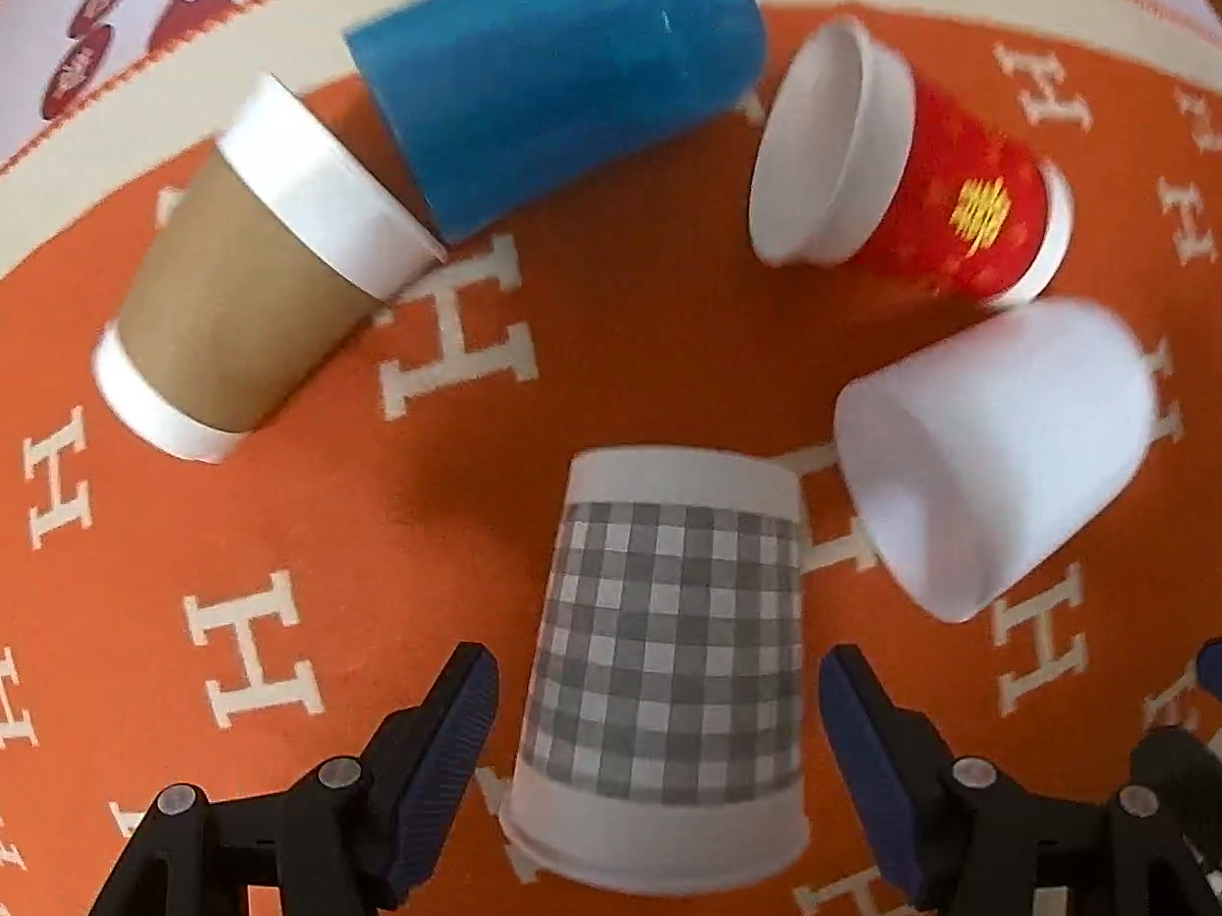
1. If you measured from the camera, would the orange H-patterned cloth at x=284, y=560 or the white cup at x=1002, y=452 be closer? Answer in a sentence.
Looking at the orange H-patterned cloth at x=284, y=560 and the white cup at x=1002, y=452, the camera sits closer to the white cup.
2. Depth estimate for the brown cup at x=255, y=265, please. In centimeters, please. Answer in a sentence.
The camera is separated from the brown cup at x=255, y=265 by 10.6 cm.
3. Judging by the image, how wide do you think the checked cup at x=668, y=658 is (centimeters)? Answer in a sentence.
Measured across, the checked cup at x=668, y=658 comes to 5.8 cm.
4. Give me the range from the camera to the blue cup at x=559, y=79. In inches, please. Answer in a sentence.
The z-distance from the camera to the blue cup at x=559, y=79 is 4.8 in.
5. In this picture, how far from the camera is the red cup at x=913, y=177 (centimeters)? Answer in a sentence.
The red cup at x=913, y=177 lies at roughly 12.0 cm from the camera.
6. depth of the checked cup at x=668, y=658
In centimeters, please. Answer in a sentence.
The checked cup at x=668, y=658 sits 11.1 cm from the camera.
